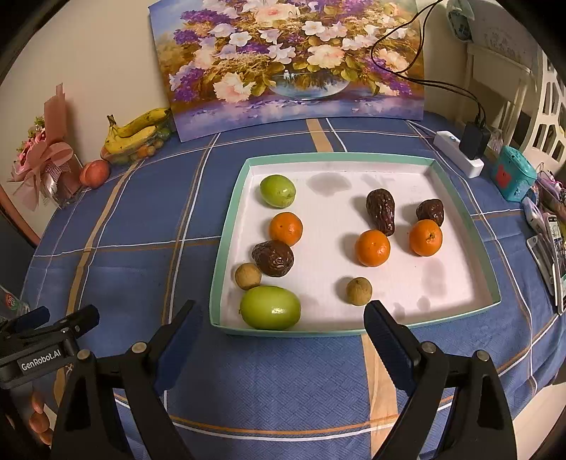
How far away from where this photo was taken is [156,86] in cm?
36.8

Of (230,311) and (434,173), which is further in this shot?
(434,173)

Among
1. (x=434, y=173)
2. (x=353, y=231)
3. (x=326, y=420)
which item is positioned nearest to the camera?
(x=326, y=420)

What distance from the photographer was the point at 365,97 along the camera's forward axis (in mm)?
364

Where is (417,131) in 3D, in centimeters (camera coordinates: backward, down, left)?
(-35.5, -24.0, -29.3)

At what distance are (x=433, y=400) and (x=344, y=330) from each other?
11.0cm

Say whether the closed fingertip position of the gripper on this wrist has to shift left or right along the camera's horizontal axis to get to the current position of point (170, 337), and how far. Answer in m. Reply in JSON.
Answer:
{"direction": "left", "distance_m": 0.046}

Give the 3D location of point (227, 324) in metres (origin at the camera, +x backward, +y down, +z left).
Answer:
(-0.187, 0.075, 0.050)

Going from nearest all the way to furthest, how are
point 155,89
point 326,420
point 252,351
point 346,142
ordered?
point 326,420 < point 252,351 < point 346,142 < point 155,89

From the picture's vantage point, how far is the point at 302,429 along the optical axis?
5.09 inches

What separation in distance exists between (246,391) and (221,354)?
4.2 centimetres

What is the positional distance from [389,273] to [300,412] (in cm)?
15.5

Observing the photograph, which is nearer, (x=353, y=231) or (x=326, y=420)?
(x=326, y=420)

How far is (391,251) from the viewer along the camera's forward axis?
21.1 centimetres

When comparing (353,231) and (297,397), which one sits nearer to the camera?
(297,397)

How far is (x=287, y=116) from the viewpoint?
40.2 centimetres

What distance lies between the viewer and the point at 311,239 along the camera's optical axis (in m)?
0.23

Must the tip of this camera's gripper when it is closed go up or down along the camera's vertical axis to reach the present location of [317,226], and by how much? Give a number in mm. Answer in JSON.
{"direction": "up", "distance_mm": 55}

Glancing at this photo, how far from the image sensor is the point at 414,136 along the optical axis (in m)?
0.34

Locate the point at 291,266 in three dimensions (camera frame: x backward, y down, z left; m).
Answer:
(-0.199, 0.022, -0.008)

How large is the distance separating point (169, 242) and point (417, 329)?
0.30 m

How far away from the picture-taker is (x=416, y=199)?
249 millimetres

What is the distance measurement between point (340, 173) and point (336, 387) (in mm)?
262

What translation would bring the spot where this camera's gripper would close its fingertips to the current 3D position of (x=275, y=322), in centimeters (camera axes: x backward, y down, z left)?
(-3.2, 2.5, 0.7)

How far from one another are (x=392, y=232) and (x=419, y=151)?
0.23m

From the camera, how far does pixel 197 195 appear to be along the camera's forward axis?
0.992ft

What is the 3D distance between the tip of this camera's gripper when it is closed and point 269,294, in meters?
0.04
